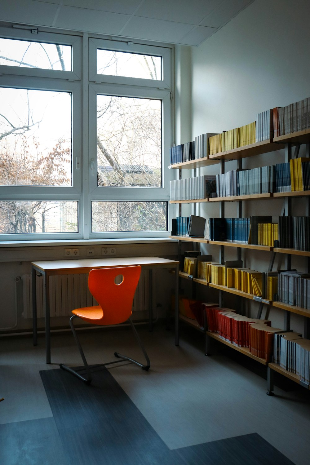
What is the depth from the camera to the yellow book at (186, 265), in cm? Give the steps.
Opposite edges: (187, 257), (185, 273)
Actual size across the line of sight ≈ 16.7 cm
Apparent size = sqrt((187 - 185)^2 + (273 - 257)^2) = 16 px
Focal length ≈ 410 px
Depth = focal length * actual size / apparent size = 410 * 16.7 / 16 = 427.9 cm
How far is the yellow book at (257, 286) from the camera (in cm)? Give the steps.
Opposite edges: (256, 272), (257, 296)
Actual size across the line of sight ≈ 18.2 cm
Apparent size = sqrt((257 - 256)^2 + (296 - 272)^2) = 24 px
Depth = focal length * actual size / apparent size = 410 * 18.2 / 24 = 310.9 cm
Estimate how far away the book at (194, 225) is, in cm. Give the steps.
Opposite edges: (198, 216), (194, 237)
Actual size across the line of sight ≈ 21.7 cm
Apparent size = sqrt((198 - 194)^2 + (237 - 216)^2) = 21 px
Depth = focal length * actual size / apparent size = 410 * 21.7 / 21 = 423.7 cm
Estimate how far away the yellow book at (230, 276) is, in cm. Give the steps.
Opposite edges: (230, 267), (230, 287)
Actual size across the line of sight ≈ 17.2 cm
Apparent size = 287 - 267 = 20 px
Depth = focal length * actual size / apparent size = 410 * 17.2 / 20 = 352.6 cm
